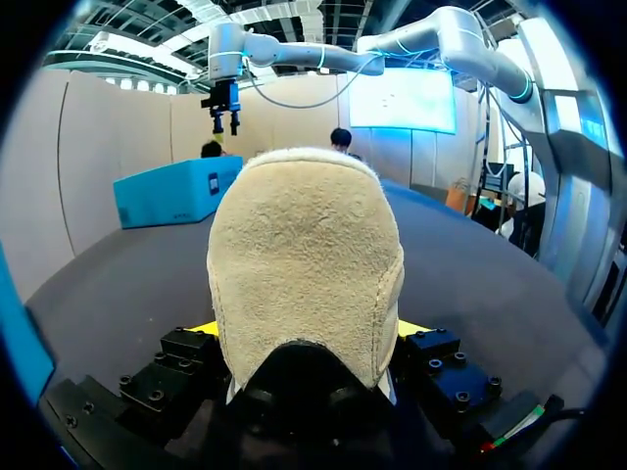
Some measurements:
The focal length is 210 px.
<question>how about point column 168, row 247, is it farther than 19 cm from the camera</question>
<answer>yes</answer>
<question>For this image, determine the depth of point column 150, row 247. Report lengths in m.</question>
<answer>Around 0.295 m.</answer>
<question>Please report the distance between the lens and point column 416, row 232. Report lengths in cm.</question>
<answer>That's 32.5 cm.</answer>
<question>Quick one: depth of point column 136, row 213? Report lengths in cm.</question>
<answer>I'd say 39.5 cm.</answer>
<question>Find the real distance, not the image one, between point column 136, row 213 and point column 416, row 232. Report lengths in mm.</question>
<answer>Just about 644 mm.</answer>
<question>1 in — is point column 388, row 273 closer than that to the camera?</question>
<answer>no</answer>
